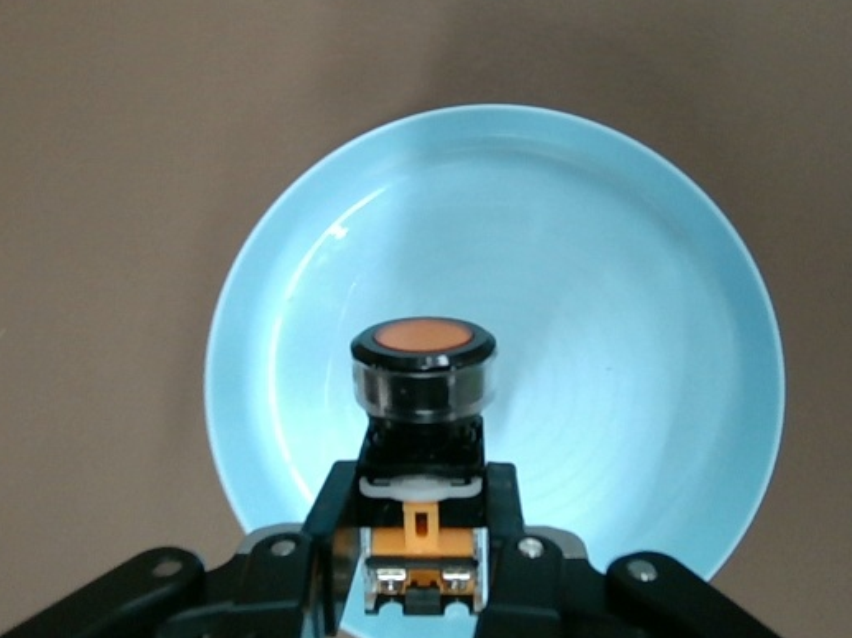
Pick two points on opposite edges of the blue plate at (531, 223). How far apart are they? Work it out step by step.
True size ≈ 17.9 cm
Edges: (219, 300), (780, 360)
Size in the image = √((780 - 219)² + (360 - 300)²) = 564 px
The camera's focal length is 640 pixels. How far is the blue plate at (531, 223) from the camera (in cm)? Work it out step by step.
Distance = focal length × true size / size in the image = 640 × 17.9 / 564 = 20.3 cm
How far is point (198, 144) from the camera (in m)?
0.220
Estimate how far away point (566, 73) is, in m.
0.214
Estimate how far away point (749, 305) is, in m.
0.202
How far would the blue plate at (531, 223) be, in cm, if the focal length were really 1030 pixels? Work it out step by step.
Distance = focal length × true size / size in the image = 1030 × 17.9 / 564 = 32.7 cm
